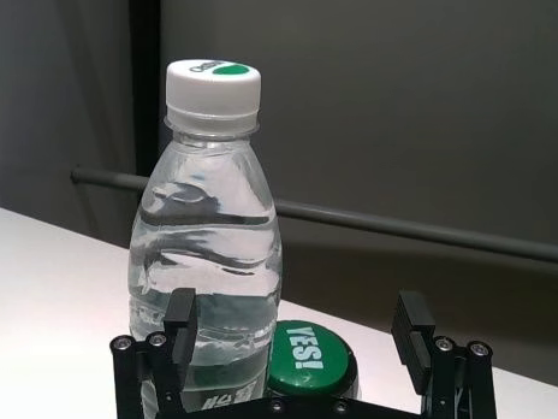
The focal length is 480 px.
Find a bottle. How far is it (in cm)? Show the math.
Position in the image: (205, 234)
Endpoints: (132, 235), (279, 235)
Apparent span = 279 − 132 = 147 px
Real span ≈ 5.1 cm
Depth = focal length × real span / apparent span = 480 × 5.1 / 147 = 16.7 cm
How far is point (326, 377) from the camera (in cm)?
29.3
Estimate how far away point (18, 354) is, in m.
0.324
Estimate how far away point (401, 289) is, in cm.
89.7
